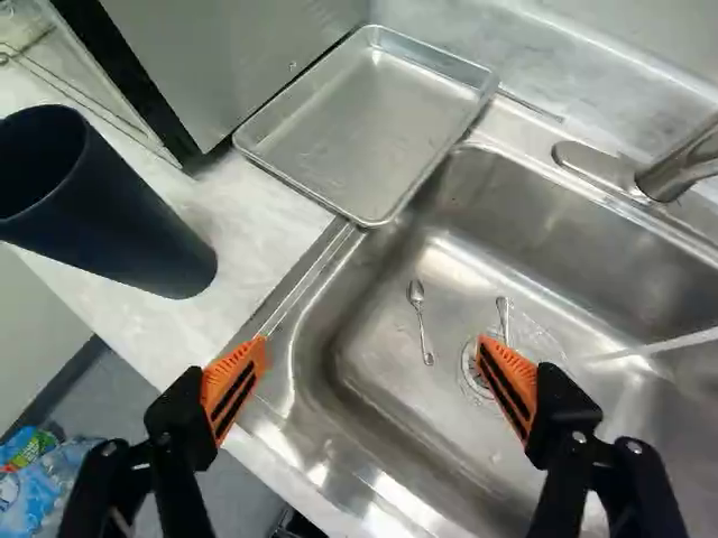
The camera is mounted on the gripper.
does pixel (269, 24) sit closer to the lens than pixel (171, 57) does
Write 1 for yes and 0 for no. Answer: 0
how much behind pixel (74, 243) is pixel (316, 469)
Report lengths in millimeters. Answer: about 83 mm
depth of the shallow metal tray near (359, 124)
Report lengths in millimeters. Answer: about 376 mm
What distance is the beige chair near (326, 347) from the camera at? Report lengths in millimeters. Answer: I can't see the beige chair here.
